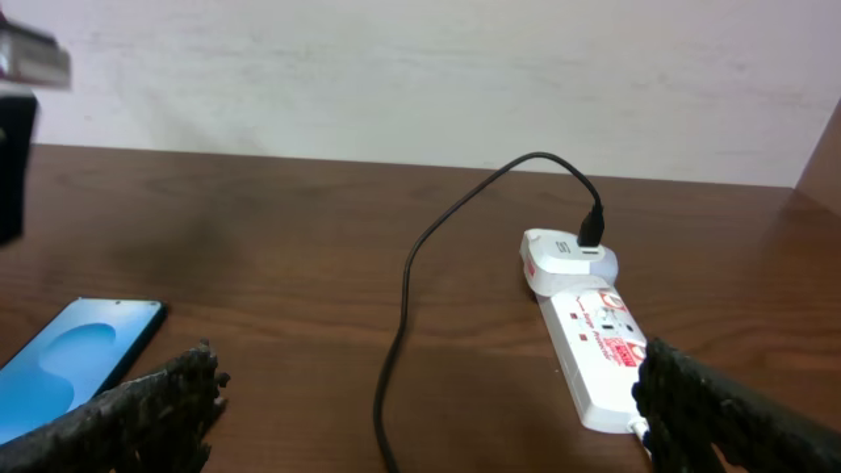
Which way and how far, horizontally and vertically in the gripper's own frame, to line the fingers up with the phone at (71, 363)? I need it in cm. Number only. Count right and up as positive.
-23.6, -12.8
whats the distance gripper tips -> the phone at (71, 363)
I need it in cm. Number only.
30.8
